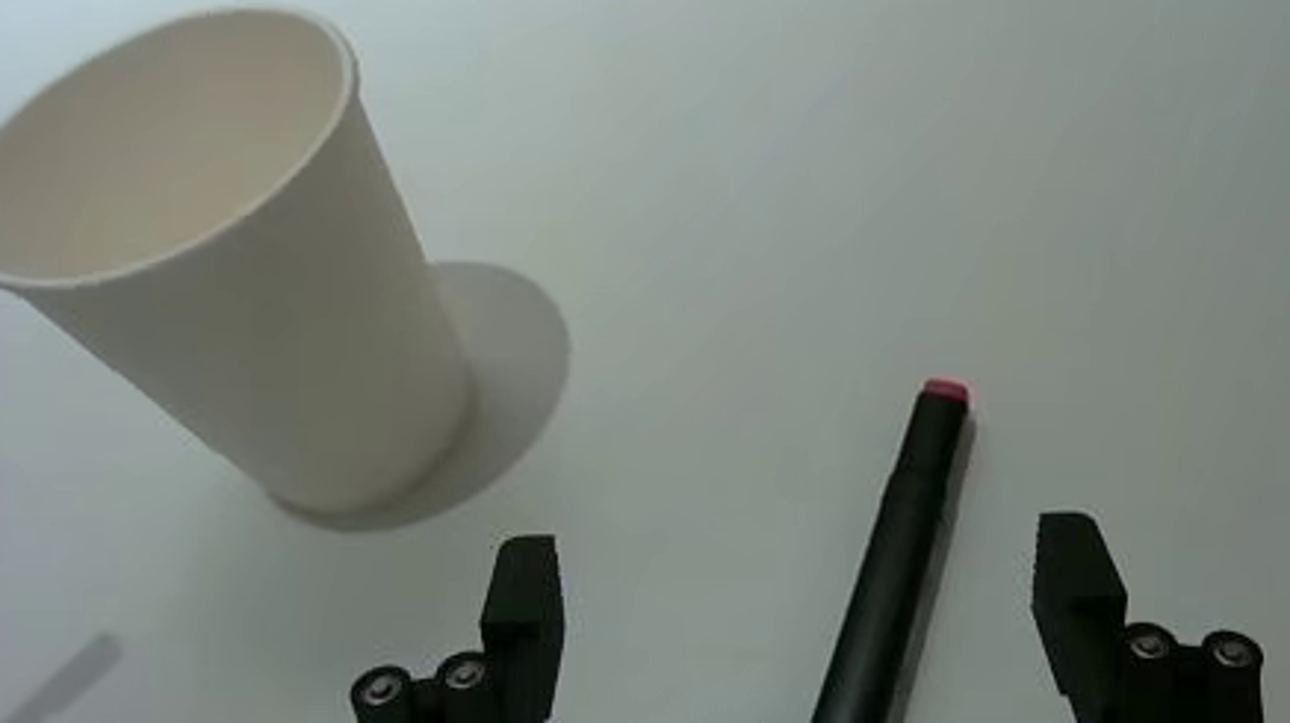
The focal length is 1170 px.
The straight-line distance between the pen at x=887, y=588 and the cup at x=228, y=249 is 6.3 inches.
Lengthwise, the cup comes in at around 5.1 inches.
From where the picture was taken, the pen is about 10.5 inches away.
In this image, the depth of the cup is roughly 9.2 inches.
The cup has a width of 3.2 inches.
